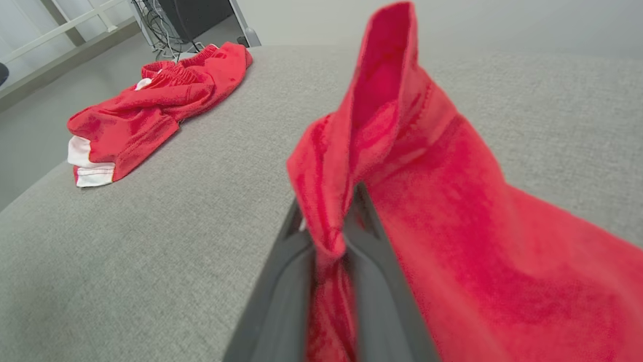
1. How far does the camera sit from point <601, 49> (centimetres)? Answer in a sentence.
The distance from the camera to point <601, 49> is 47.4 centimetres.
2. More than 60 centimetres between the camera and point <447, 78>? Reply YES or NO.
NO.
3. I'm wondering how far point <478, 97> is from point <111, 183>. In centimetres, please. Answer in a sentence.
From point <111, 183> to point <478, 97> it is 33.7 centimetres.
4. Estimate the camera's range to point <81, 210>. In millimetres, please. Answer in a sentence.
Point <81, 210> appears at a camera distance of 331 millimetres.
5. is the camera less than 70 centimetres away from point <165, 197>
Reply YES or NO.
YES.
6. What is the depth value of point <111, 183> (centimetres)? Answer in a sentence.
Along the camera's viewing axis, point <111, 183> is 34.6 centimetres out.
